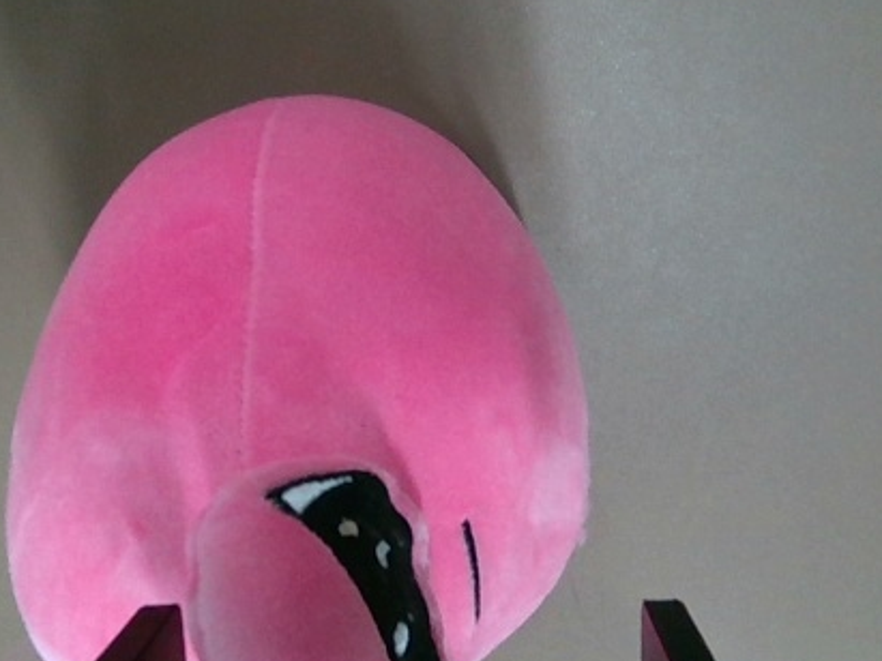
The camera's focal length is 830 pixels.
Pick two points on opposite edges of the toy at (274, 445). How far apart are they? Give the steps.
Physical span ~ 14.4 cm
Opposite edges: (43, 334), (555, 581)
Span in the image = sqrt((555 - 43)**2 + (581 - 334)**2) = 568 px
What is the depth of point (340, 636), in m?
0.126
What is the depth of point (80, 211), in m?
0.276
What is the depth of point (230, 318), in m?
0.163
